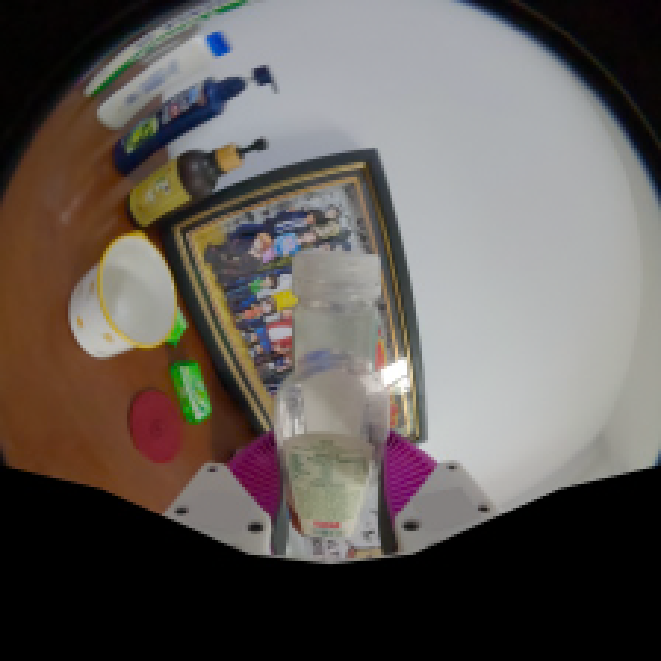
### how much deeper in the frame is the surface at <494, 379> than the yellow-lidded jar at <163, 190>
I need it in centimetres.
32.3

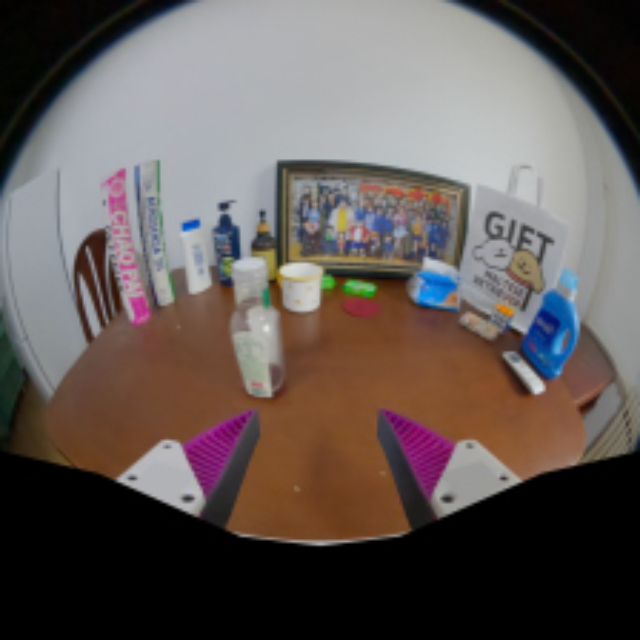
### how much deeper in the frame is the green marker at <358, 284> than the round wooden tabletop at <172, 387>
I need it in centimetres.
29.2

